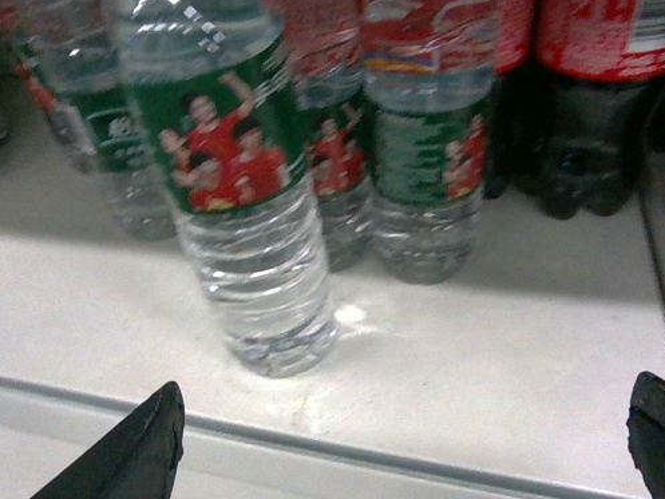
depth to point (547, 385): 26.3 cm.
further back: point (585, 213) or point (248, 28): Point (585, 213).
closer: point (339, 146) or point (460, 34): Point (460, 34).
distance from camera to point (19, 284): 36.8 cm.
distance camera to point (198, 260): 22.7 cm.
